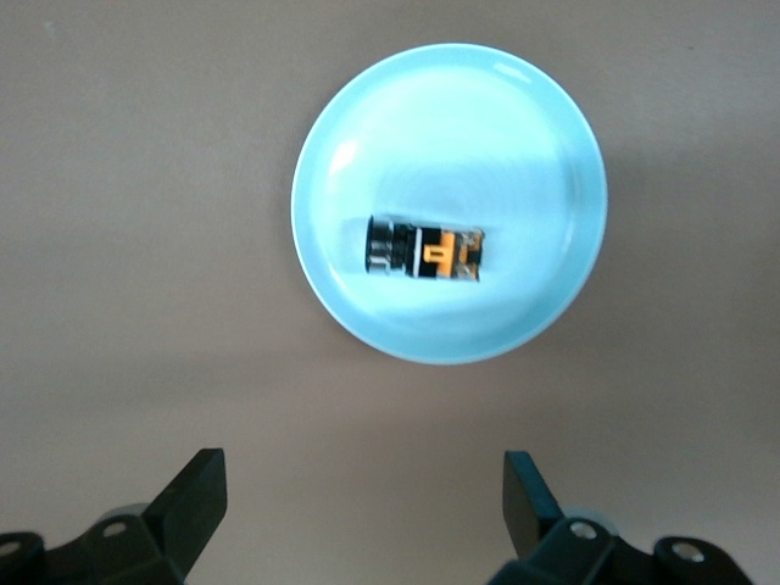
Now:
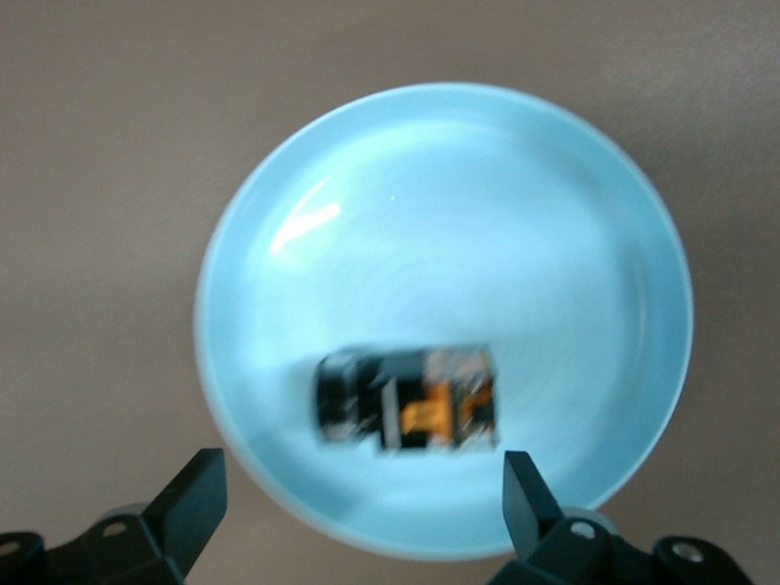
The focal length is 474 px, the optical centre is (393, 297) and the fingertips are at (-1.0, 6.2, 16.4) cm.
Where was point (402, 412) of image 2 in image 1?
[423, 249]
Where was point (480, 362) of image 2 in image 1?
[474, 228]
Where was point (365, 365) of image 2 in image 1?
[398, 225]
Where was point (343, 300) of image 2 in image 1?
[387, 182]
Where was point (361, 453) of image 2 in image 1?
[392, 277]
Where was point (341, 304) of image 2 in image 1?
[386, 185]
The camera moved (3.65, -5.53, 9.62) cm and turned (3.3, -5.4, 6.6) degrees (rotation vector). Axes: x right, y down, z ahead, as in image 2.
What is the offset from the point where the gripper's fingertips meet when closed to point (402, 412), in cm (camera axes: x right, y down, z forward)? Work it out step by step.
Same point in image 1: (423, 249)
Lens distortion: small
Corrected for the turn = (423, 249) rotated by (-3.3, 5.4, -6.6) degrees = (464, 270)
Shift in y = 270 - 412 = -142 px
Pixels from centre = 270 - 297 = -27 px
Depth = (focal length * move down - pixels from centre * move ahead) / shift = (474 * (-5.53) - (-27) * 9.62) / (-142) = (-2621.22 - (-259.74)) / (-142) = -2361.48 / (-142) = 16.6 cm
Right of the camera = (x - centre x) * depth / focal length = (402 - 393) * 16.6 / 474 = 0.3 cm
Down from the camera = (y - centre y) * depth / focal length = (412 - 297) * 16.6 / 474 = 4.0 cm
Offset = (right, down, depth) - fingertips = (0.3, 4.0, 16.6) - (-1.0, 6.2, 16.4) = (1.3, -2.2, 0.2) cm
Between the fingers? no
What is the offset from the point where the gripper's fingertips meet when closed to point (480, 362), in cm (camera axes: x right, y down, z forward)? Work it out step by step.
Same point in image 1: (474, 228)
Lens distortion: small
Corrected for the turn = (474, 228) rotated by (-3.3, 5.4, -6.6) degrees = (513, 243)
Shift in y = 243 - 362 = -119 px
Pixels from centre = 243 - 297 = -54 px
Depth = (focal length * move down - pixels from centre * move ahead) / shift = (474 * (-5.53) - (-54) * 9.62) / (-119) = (-2621.22 - (-519.48)) / (-119) = -2101.74 / (-119) = 17.7 cm
Right of the camera = (x - centre x) * depth / focal length = (480 - 393) * 17.7 / 474 = 3.2 cm
Down from the camera = (y - centre y) * depth / focal length = (362 - 297) * 17.7 / 474 = 2.4 cm
Offset = (right, down, depth) - fingertips = (3.2, 2.4, 17.7) - (-1.0, 6.2, 16.4) = (4.2, -3.8, 1.3) cm
Between the fingers? no
